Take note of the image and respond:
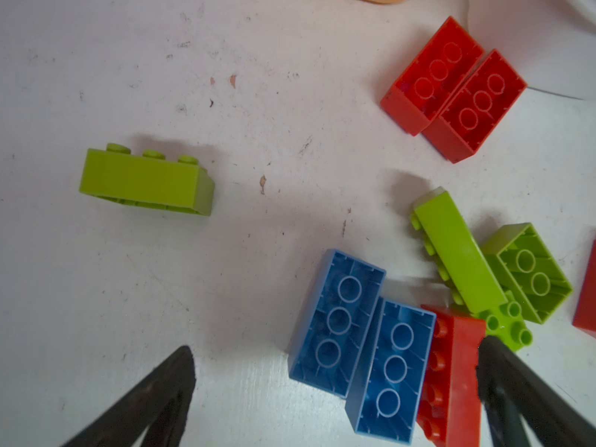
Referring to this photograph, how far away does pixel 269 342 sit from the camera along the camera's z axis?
0.15 m

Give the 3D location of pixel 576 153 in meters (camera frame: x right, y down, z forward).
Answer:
(0.215, -0.050, 0.177)

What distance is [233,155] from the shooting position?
0.507 ft

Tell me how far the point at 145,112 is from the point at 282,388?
17.0cm

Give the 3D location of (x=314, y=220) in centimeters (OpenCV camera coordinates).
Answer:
(1.1, -0.2, 15.6)

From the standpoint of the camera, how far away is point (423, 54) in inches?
5.80

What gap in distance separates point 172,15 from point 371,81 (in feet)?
0.43

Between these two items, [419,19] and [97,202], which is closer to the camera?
[97,202]

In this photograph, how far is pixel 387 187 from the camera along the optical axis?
161 mm

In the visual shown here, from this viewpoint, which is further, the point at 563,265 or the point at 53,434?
the point at 563,265

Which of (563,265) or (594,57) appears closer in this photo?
(594,57)

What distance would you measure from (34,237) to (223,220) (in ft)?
0.31

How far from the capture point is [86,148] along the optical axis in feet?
0.49

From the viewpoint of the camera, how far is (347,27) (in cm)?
16.8

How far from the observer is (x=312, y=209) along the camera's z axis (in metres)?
0.16

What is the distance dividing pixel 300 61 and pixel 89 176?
0.432ft

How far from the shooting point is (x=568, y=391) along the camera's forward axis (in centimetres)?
16.1

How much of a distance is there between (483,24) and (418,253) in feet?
0.49

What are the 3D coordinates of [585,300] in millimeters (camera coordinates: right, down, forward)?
(202, 51, 163)

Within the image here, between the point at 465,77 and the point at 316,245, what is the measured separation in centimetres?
13.4

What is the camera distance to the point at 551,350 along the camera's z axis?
16.2 cm
